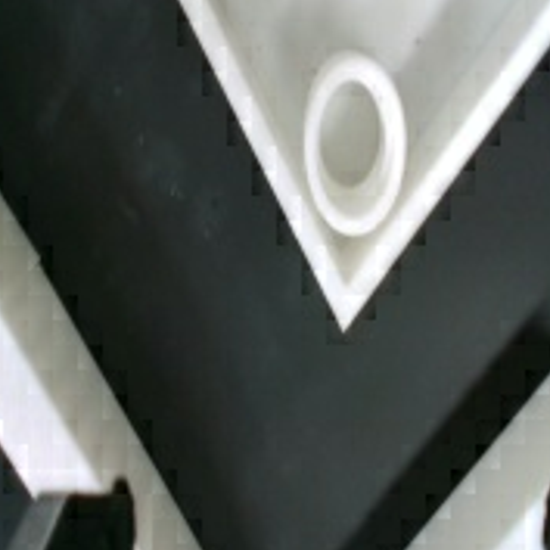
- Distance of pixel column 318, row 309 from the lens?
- Around 19.3 cm.
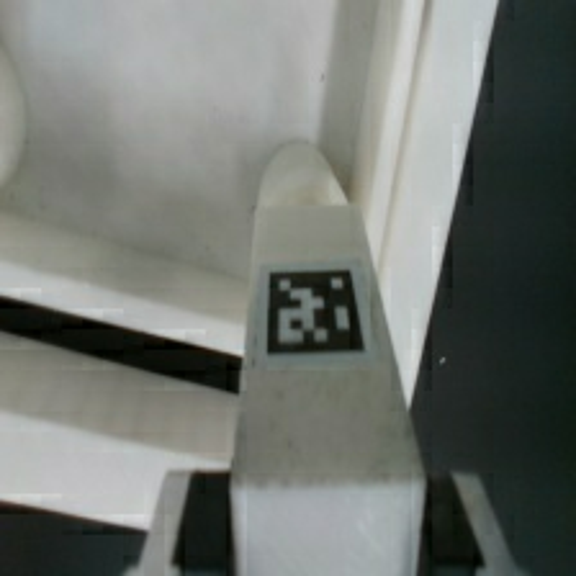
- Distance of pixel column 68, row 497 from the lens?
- Around 14.4 cm.
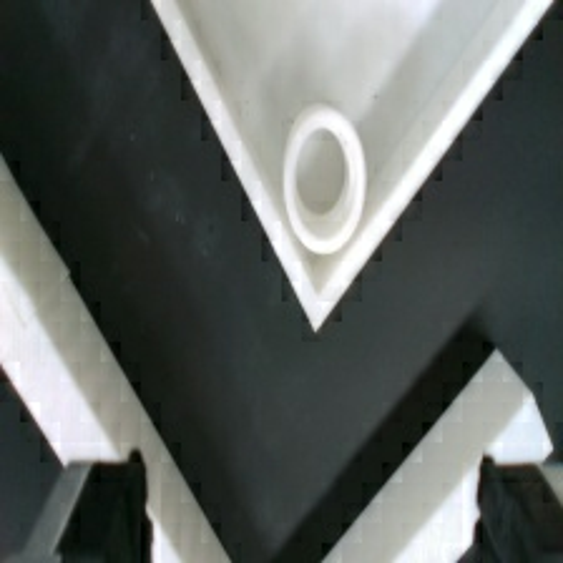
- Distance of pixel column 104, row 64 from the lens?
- Around 17.2 cm.
